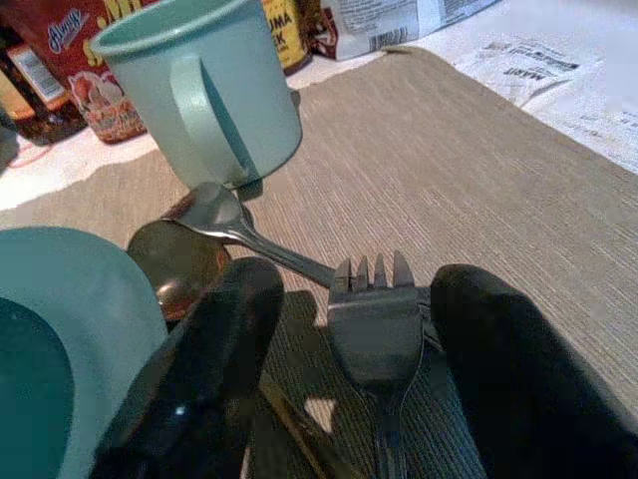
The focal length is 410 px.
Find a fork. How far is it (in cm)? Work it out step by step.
Pixel: (375, 329)
Edge pixels: (343, 372), (418, 362)
Span in pixels = √((418 - 343)² + (372 - 362)²) = 76 px
Actual span ≈ 2.1 cm
Distance from the camera = focal length × actual span / span in pixels = 410 × 2.1 / 76 = 11.3 cm
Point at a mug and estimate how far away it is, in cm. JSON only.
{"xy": [195, 65], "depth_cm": 15.8}
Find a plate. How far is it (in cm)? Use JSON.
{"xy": [74, 278], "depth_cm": 14.1}
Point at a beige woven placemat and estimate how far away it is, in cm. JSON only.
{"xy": [415, 162], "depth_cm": 18.9}
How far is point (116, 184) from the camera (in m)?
0.247
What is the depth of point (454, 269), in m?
0.105
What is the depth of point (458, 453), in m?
0.104
